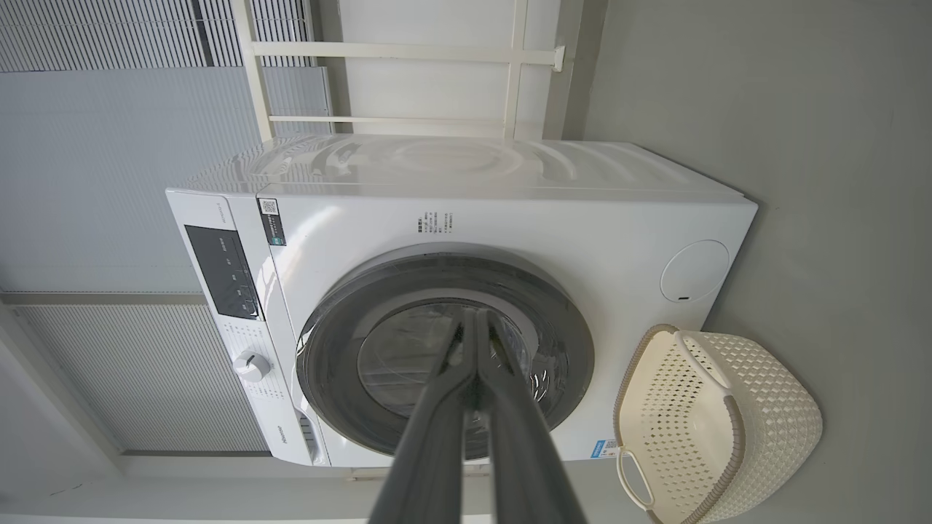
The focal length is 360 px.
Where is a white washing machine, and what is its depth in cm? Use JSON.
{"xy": [357, 233], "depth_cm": 45.0}
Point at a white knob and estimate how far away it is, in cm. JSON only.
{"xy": [250, 364], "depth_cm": 53.8}
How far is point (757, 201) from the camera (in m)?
0.475
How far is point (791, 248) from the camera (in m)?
0.425
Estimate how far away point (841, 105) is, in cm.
36.3
